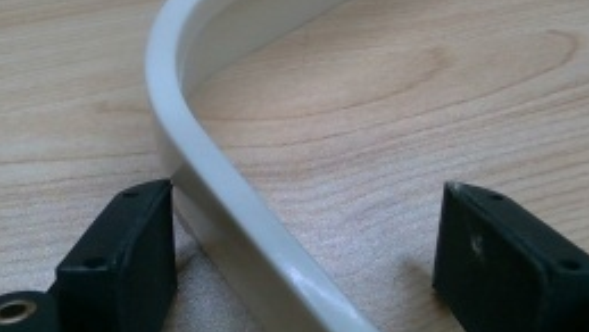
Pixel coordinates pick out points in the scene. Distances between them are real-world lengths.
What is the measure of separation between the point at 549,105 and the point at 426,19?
0.04m

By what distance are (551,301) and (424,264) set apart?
46 millimetres

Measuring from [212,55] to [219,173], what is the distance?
6.1 cm

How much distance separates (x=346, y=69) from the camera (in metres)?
0.14

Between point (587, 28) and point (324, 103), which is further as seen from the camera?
point (587, 28)

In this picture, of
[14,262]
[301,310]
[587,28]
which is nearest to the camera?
[301,310]

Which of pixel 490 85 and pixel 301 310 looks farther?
pixel 490 85

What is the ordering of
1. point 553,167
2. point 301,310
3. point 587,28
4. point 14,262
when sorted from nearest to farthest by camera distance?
point 301,310, point 14,262, point 553,167, point 587,28

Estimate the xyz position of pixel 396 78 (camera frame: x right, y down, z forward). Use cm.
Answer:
(2.8, -2.4, 14.3)

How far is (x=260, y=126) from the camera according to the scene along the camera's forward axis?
0.425 feet

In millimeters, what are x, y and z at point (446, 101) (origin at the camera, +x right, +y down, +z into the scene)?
(41, -17, 139)

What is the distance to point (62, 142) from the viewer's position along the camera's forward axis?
4.79 inches

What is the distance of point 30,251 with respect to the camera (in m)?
0.10

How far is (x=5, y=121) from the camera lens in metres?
0.12

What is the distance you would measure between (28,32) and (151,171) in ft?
0.21

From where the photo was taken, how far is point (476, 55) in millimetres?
150

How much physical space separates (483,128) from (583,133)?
27 mm

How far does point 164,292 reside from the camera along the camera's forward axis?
0.09 metres

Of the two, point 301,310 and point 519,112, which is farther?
point 519,112

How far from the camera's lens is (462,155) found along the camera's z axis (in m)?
0.13

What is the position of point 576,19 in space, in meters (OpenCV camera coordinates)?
(0.087, -0.045, 0.162)

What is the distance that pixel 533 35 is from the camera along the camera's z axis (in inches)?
6.16

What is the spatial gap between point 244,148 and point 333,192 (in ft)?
0.08
